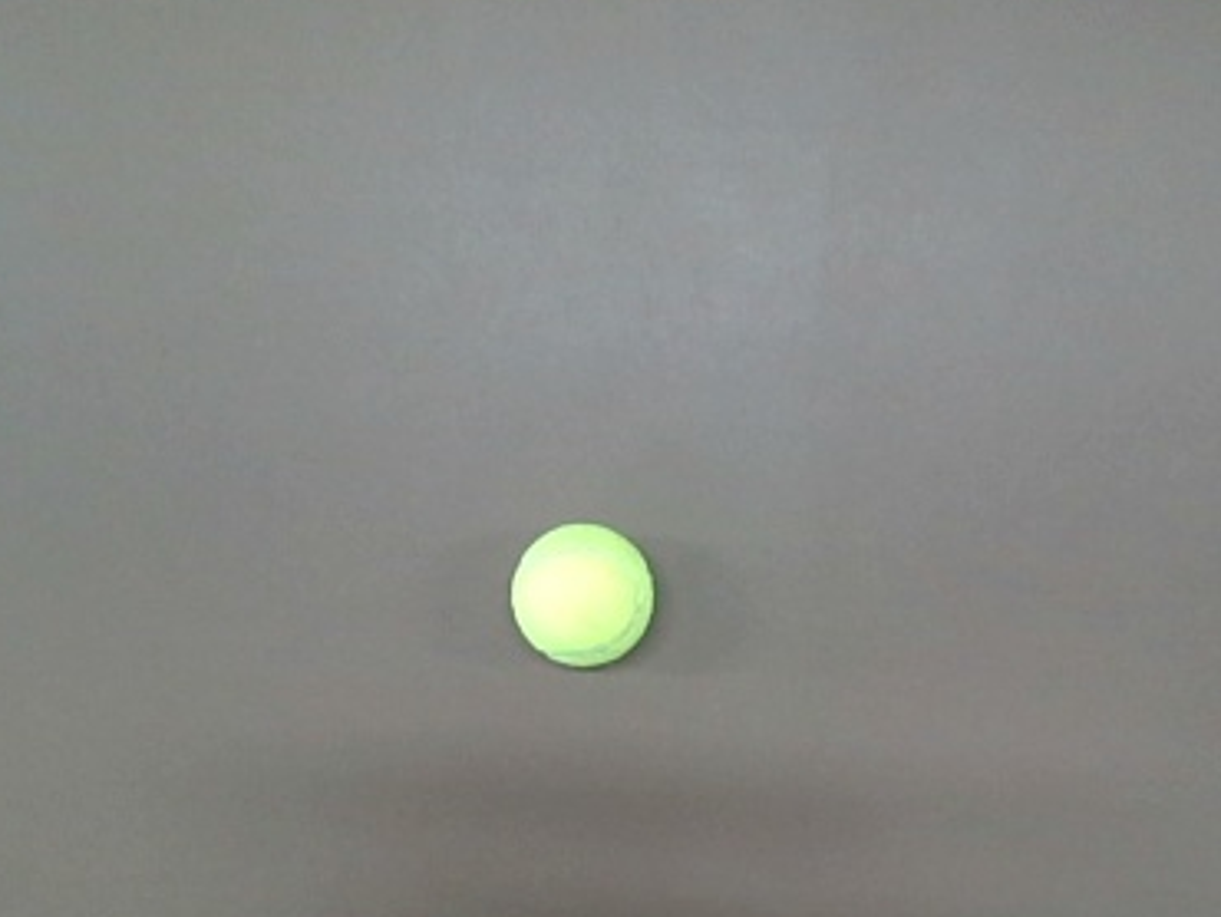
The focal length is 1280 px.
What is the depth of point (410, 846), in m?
0.642
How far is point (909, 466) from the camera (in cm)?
61.8
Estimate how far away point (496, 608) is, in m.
0.628
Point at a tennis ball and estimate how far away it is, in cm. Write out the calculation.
Pixel: (579, 592)
Opposite edges: (582, 526), (582, 667)
Size in the image = 667 - 526 = 141 px
Actual size ≈ 6.5 cm
Distance = focal length × actual size / size in the image = 1280 × 6.5 / 141 = 59.0 cm
